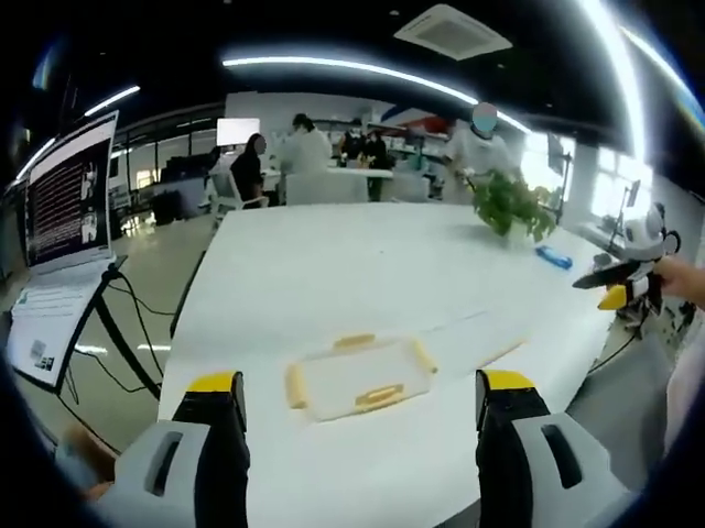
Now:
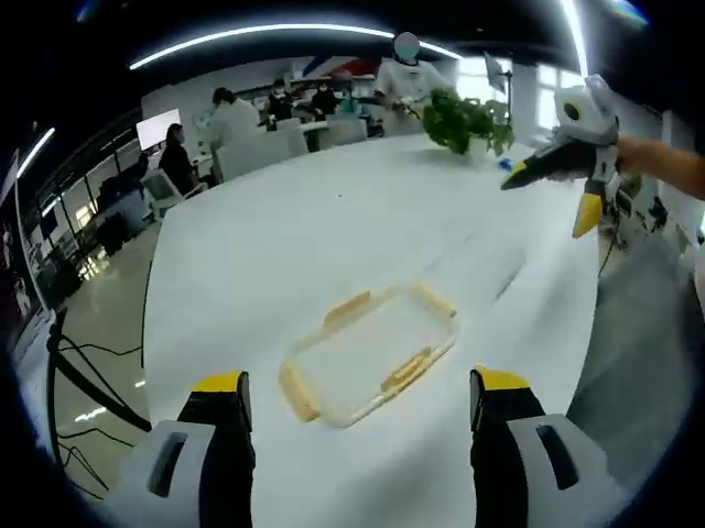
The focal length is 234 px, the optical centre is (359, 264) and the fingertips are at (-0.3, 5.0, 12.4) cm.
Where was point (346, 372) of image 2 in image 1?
[336, 384]
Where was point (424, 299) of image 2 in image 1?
[415, 353]
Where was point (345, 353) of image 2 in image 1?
[340, 372]
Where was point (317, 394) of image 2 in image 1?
[309, 392]
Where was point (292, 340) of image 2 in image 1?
[300, 351]
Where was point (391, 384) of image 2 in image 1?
[364, 401]
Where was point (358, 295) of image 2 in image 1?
[365, 334]
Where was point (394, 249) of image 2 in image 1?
[408, 308]
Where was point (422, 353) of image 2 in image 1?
[395, 386]
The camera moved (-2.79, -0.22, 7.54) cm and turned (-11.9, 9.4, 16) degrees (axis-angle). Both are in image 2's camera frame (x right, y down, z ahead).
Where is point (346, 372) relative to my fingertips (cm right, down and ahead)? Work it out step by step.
In image 1: (336, 384)
Lens distortion: too large to triangulate
Estimated depth ≈ 21.8 cm
Right of the camera ≈ -1.3 cm
Down from the camera ≈ 10.9 cm
Offset = (right, down, depth) - fingertips = (-1.3, 10.9, 21.8) - (-0.3, 5.0, 12.4) = (-1.0, 5.9, 9.4) cm
Between the fingers? no
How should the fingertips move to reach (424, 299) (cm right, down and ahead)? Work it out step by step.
In image 1: (415, 353)
Lens distortion: too large to triangulate
Estimated depth ≈ 28.5 cm
Right of the camera ≈ 8.2 cm
Down from the camera ≈ 4.5 cm
Offset = (right, down, depth) - fingertips = (8.2, 4.5, 28.5) - (-0.3, 5.0, 12.4) = (8.5, -0.5, 16.1) cm
Between the fingers? no
